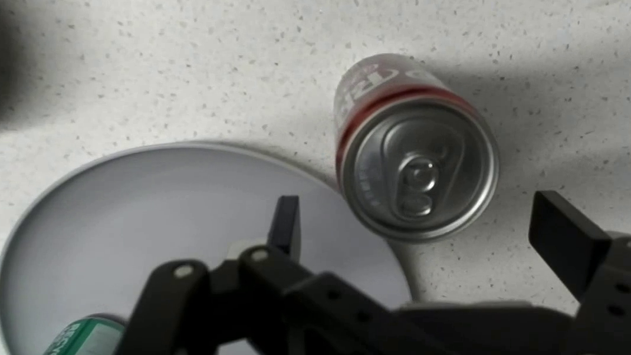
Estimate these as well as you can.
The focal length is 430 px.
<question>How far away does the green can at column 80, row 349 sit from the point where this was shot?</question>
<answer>267 mm.</answer>
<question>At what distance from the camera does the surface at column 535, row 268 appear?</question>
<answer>279 mm.</answer>
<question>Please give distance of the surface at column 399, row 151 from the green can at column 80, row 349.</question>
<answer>237 mm.</answer>
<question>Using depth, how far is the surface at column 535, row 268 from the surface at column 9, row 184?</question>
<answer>333 mm.</answer>
